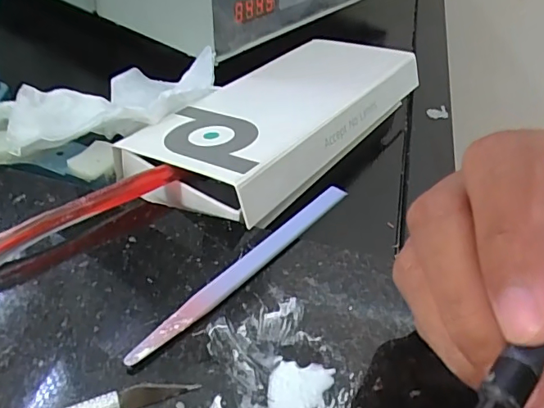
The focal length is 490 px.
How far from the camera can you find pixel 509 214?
0.110 meters

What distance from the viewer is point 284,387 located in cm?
17.4

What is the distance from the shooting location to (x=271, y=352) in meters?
0.185

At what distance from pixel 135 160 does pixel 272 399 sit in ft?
0.492

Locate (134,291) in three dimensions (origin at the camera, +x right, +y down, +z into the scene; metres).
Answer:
(-0.057, 0.036, 0.202)

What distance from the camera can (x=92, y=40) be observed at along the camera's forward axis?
0.424 m

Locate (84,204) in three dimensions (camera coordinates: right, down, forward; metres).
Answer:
(-0.084, 0.000, 0.219)

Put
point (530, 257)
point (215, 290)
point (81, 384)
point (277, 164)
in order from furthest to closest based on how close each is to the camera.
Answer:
point (277, 164)
point (215, 290)
point (81, 384)
point (530, 257)

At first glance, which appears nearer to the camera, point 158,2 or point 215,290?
point 215,290

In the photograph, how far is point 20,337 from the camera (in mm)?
181

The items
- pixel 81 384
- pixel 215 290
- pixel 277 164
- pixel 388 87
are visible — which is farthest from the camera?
pixel 388 87

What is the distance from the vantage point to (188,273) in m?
0.212

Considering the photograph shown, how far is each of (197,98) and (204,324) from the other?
0.169m

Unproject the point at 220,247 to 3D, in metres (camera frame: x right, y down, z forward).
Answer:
(-0.024, 0.020, 0.226)

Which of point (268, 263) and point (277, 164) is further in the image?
point (277, 164)

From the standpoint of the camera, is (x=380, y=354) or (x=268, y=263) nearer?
(x=380, y=354)

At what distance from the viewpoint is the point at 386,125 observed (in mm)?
376

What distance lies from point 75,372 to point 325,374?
0.291 ft

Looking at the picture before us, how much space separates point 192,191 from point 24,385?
11.6cm

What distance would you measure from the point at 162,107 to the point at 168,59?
0.401 ft

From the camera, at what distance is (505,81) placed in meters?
0.866

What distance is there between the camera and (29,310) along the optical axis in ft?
0.625

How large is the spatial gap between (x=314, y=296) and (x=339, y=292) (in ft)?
0.038
